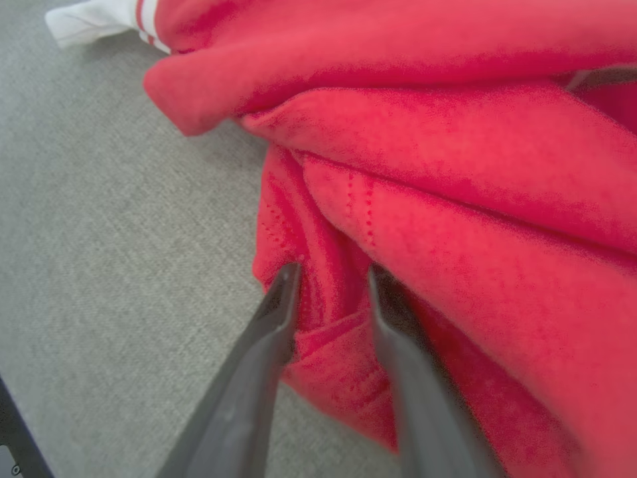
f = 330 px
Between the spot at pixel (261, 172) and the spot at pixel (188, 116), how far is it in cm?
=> 2.6
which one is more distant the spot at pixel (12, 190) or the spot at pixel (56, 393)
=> spot at pixel (12, 190)
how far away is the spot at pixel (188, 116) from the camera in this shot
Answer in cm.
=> 9.7
